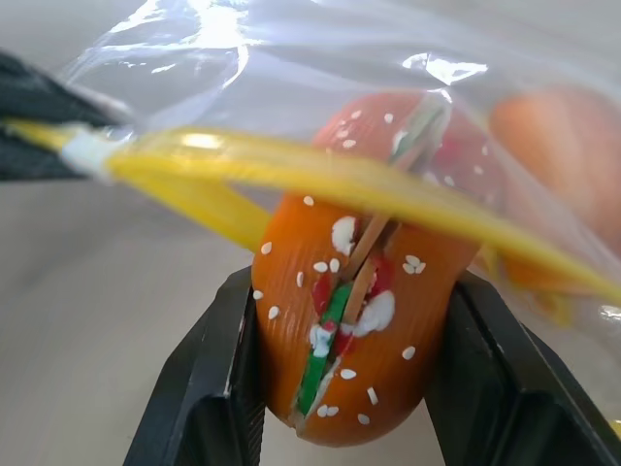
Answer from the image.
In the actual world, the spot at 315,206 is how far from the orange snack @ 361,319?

19mm

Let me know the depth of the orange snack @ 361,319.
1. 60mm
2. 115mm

1

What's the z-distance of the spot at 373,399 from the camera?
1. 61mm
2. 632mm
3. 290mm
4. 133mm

1

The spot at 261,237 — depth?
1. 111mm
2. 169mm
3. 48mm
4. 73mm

4

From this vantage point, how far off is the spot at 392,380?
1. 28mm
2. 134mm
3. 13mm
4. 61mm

4

